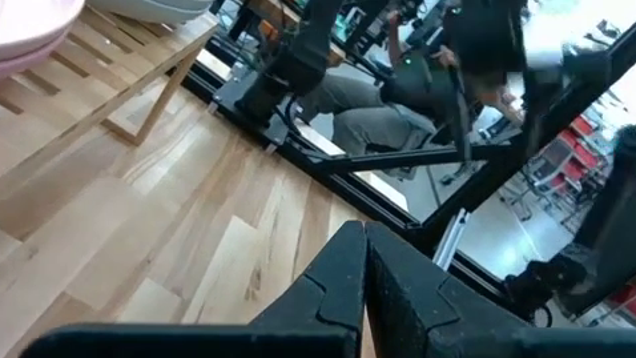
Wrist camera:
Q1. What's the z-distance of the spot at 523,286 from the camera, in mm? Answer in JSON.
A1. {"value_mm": 807}

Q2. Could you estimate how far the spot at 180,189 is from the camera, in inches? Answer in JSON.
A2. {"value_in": 18.9}

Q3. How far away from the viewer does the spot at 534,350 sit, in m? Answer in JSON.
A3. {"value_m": 0.036}

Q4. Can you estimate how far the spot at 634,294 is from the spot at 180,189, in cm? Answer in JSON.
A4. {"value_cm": 422.4}

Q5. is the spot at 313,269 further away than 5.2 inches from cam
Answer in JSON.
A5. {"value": false}

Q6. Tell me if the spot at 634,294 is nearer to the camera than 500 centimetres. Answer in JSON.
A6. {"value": true}

